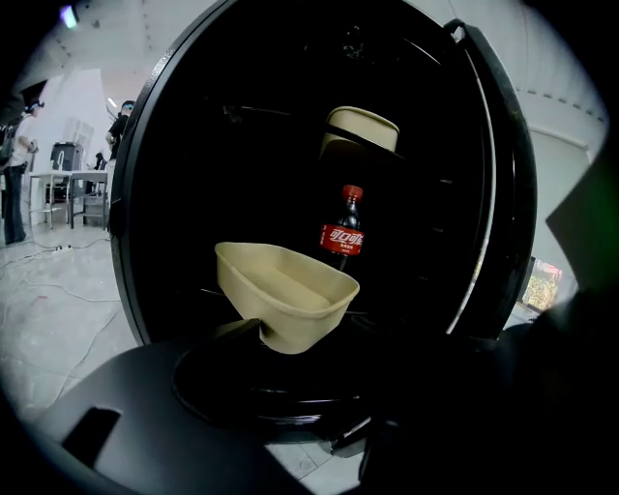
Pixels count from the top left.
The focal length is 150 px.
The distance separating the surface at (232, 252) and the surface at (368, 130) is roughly 21cm.
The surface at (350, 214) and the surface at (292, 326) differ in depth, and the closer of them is the surface at (292, 326).
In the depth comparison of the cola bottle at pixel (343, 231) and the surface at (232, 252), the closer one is the surface at (232, 252).
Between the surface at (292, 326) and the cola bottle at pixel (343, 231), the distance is 12cm.
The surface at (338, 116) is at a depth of 14cm.
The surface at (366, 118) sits 13cm from the camera.
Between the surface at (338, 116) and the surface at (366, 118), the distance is 3cm.
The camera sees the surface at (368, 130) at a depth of 14cm.
